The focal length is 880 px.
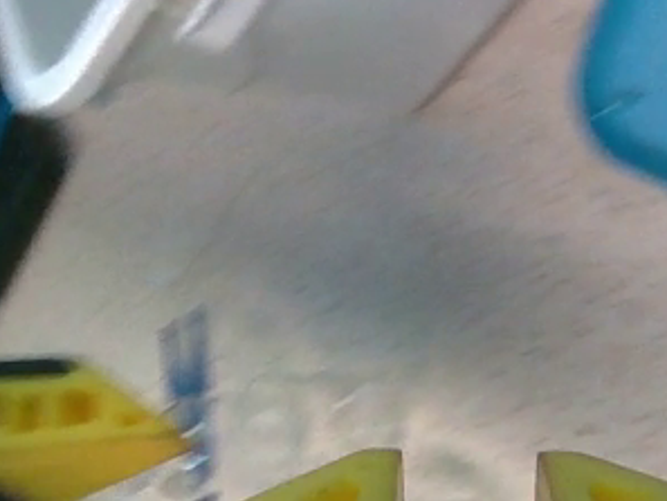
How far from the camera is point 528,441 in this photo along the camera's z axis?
0.347 meters

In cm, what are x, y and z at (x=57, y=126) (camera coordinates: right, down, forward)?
(-19.8, -9.1, 67.0)

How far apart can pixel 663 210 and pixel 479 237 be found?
0.087 metres

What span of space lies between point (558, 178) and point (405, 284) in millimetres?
93

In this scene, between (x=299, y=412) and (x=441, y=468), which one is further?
(x=299, y=412)

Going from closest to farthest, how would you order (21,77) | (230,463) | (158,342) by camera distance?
(21,77), (230,463), (158,342)

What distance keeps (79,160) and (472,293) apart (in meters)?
0.367

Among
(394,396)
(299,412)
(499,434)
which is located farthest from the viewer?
(299,412)

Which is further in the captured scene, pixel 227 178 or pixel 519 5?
pixel 227 178

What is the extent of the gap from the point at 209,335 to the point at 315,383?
0.092 m

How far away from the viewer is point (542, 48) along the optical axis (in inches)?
14.08

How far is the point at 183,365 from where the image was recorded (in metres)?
0.525

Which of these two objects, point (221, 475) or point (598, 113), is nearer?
point (598, 113)

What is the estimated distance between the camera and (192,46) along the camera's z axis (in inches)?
11.79

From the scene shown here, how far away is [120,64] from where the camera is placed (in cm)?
28.9

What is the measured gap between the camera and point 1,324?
2.317ft

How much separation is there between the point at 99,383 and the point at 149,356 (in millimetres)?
296

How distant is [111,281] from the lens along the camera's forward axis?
0.595m

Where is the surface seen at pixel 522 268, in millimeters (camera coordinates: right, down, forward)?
(78, 7, 357)

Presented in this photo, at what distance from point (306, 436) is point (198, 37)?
239mm

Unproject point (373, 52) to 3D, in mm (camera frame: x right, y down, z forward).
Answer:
(16, -79, 350)

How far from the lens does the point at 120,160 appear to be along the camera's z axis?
0.603 meters

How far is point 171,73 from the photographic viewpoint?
0.308m
